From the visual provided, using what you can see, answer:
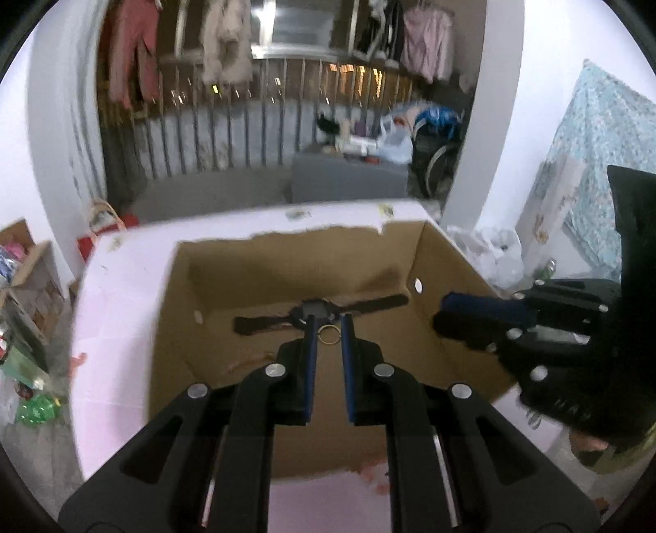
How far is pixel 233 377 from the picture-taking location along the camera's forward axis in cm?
23.2

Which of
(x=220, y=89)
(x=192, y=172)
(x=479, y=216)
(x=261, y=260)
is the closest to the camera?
(x=261, y=260)

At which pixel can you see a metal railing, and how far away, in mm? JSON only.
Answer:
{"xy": [230, 131], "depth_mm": 1796}

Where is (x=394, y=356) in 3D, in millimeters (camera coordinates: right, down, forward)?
(74, 111, 274)

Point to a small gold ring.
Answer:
[329,334]

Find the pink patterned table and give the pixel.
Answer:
[111, 328]

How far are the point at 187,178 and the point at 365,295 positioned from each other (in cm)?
205.6

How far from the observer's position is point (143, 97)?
1134 mm

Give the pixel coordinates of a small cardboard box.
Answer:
[25, 279]

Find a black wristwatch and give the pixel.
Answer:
(316, 310)

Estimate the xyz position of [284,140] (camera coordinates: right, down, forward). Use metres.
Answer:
(-0.400, -1.051, 1.997)

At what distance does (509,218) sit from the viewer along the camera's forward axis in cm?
125.0

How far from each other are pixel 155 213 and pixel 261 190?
30.63 inches

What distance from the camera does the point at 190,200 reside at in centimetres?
152.1

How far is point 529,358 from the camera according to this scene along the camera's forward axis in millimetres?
79

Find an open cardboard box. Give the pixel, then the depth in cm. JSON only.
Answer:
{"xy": [172, 312], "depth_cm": 18.2}

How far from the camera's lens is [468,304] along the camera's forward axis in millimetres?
125

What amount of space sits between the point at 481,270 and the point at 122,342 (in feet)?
4.50

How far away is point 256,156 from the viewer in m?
2.01

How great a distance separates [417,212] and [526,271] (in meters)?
1.23

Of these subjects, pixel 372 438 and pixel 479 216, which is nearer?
pixel 372 438

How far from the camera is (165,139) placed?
5.292 feet

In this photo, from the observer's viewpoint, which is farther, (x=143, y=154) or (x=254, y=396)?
(x=143, y=154)
